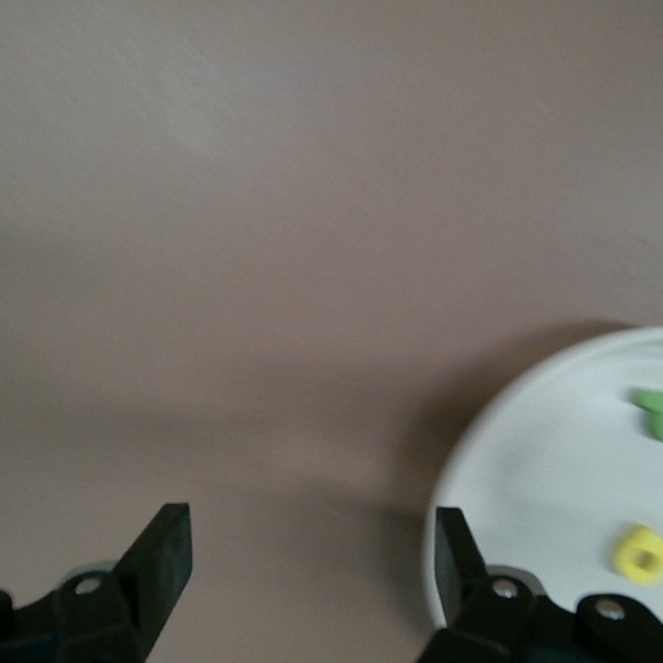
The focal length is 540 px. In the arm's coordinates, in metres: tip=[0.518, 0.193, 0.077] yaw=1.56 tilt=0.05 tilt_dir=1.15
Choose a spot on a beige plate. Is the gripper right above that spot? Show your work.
Beige plate: pixel (528, 477)
Going straight down, the gripper lands at: (318, 437)
Offset right in the image ≈ 0.097 m
Offset up in the image ≈ -0.021 m
Image right, in the arm's axes = (cos(yaw), sin(yaw)) = (cos(1.56), sin(1.56)) = (0.011, 1.000)
Image up, in the arm's axes = (-sin(yaw), cos(yaw)) = (-1.000, 0.011)
Move = offset right × image right + offset up × image up = 0.097 × (0.011, 1.000) + (-0.021) × (-1.000, 0.011) = (0.022, 0.097) m
Target = tip + move = (0.518, 0.193) + (0.022, 0.097) = (0.540, 0.290) m
Distance to move = √(0.022² + 0.097²) = 0.099 m
Lined up (within 0.02 m)? 0.099 ≥ 0.02, so no
